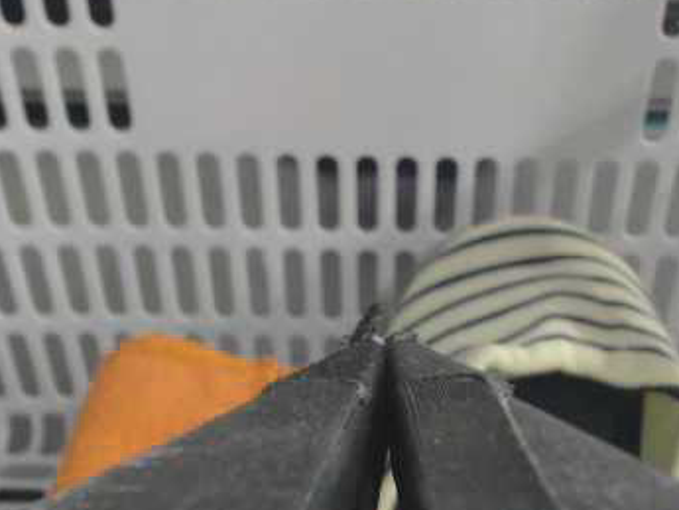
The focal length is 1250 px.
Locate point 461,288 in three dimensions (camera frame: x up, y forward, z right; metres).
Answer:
(-0.011, 0.427, 0.042)

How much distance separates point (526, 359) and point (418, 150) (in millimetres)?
126

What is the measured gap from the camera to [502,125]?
465 millimetres

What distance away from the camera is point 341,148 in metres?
0.474

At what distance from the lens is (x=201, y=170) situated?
1.623 feet

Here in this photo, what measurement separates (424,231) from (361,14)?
0.309 feet

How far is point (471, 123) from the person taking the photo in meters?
0.464

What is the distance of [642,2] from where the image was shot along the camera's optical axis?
0.432 metres

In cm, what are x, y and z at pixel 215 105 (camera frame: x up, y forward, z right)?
(5.5, 46.4, -4.5)

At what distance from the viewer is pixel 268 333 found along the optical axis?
0.529m

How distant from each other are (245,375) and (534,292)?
107mm

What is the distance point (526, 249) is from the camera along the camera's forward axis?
445 millimetres

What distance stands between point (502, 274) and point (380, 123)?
0.258 feet

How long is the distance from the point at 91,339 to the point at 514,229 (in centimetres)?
19.5

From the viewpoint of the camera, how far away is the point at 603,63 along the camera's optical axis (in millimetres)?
448

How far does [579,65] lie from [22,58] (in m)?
0.203

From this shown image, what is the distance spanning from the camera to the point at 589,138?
1.532 ft

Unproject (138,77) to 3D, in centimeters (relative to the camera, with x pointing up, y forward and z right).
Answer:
(6.3, 45.8, -7.2)
